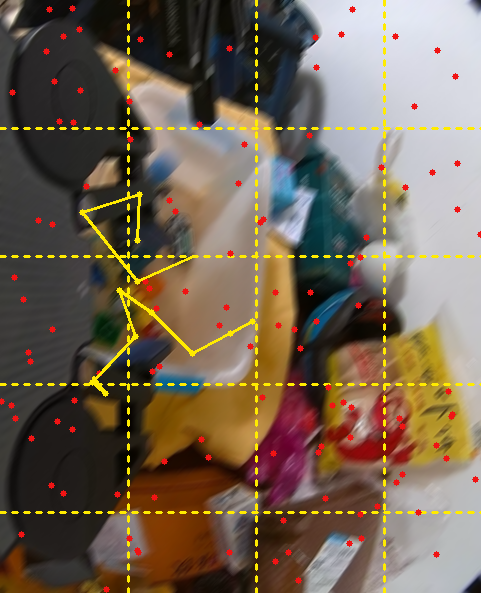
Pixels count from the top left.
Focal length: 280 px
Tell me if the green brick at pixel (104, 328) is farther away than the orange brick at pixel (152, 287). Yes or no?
no
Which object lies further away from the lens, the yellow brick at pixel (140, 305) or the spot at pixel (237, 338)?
the yellow brick at pixel (140, 305)
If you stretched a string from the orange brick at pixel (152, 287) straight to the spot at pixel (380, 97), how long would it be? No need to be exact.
around 84 centimeters
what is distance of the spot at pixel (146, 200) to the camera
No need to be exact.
around 8 centimeters
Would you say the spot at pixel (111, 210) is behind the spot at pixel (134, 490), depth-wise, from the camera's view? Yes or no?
no
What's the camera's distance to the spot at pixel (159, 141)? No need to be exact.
around 29 centimeters
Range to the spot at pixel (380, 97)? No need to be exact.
around 58 centimeters
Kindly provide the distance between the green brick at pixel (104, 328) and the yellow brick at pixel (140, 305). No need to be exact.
around 5 centimeters
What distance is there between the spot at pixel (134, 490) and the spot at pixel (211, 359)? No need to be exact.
around 19 centimeters
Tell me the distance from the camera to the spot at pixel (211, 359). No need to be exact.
around 27 centimeters
